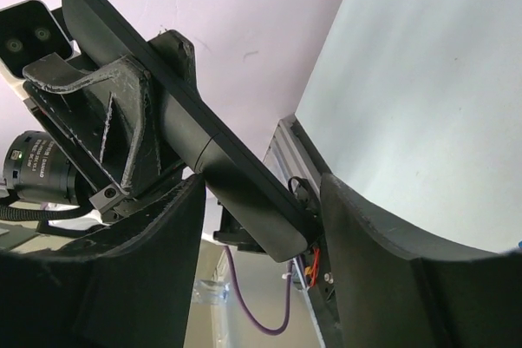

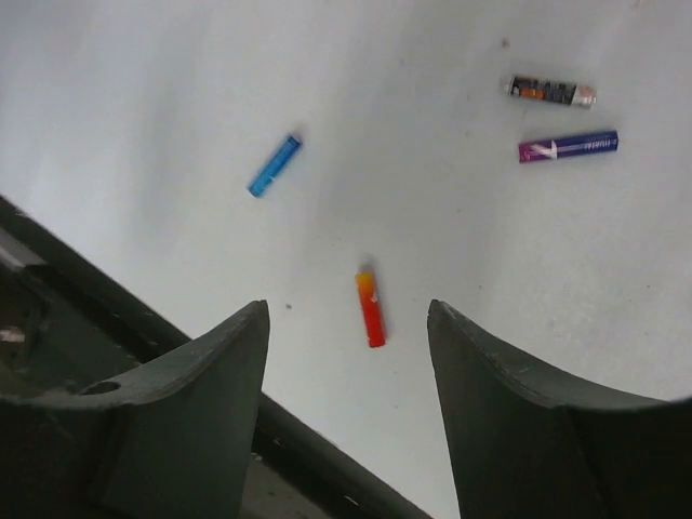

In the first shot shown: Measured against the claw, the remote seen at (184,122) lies left.
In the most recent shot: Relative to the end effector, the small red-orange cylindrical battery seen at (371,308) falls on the right.
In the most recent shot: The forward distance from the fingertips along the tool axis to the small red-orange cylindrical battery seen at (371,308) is 2 inches.
